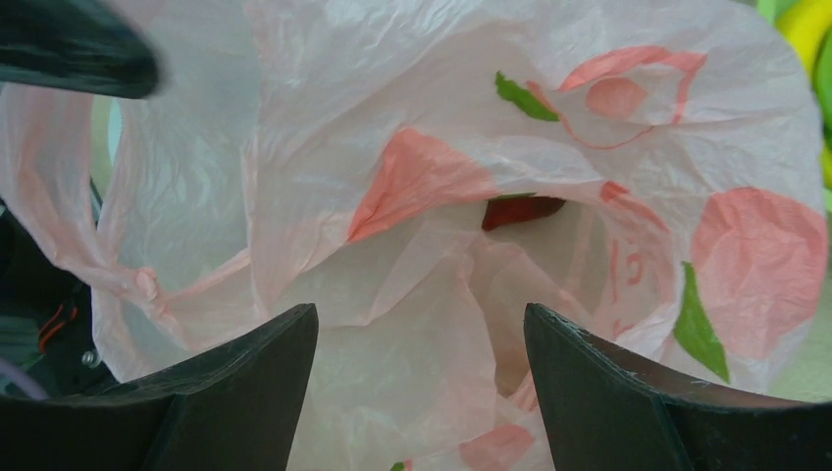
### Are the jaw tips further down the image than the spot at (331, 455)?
No

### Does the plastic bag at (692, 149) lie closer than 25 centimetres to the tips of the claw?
Yes

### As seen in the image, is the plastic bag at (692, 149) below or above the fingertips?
Above

